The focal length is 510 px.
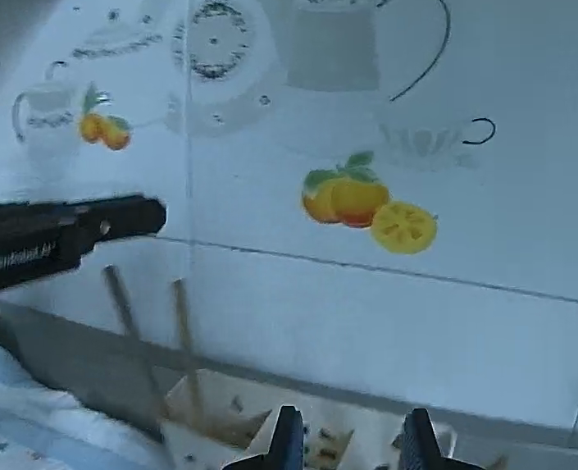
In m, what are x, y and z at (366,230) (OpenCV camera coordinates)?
(0.055, -0.004, 0.356)

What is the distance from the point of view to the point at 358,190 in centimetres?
35.0

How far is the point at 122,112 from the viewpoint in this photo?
413mm

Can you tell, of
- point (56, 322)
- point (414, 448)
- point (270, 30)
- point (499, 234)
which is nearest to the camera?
point (414, 448)

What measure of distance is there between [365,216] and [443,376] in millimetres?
136

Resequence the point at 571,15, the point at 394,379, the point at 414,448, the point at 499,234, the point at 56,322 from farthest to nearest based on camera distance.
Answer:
the point at 56,322 > the point at 394,379 > the point at 499,234 > the point at 571,15 > the point at 414,448

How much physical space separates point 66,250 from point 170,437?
0.20 m

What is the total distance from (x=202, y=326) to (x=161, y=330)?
0.164ft

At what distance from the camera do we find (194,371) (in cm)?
36.2

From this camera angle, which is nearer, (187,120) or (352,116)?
(352,116)

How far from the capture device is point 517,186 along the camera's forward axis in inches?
12.01

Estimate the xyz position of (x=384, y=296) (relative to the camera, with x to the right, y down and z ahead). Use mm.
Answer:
(70, 45, 363)

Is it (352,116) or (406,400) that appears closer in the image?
(352,116)

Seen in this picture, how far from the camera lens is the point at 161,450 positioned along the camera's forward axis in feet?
1.46

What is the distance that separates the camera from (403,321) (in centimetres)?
36.1

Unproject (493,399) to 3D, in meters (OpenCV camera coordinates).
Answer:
(0.155, 0.123, 0.347)

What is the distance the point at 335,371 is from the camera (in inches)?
15.59

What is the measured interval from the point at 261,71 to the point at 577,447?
1.195 ft

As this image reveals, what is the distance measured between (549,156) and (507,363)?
0.15m

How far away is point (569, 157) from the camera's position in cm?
28.6

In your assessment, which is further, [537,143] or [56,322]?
[56,322]

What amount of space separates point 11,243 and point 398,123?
0.826 feet

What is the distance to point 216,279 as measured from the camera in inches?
16.47
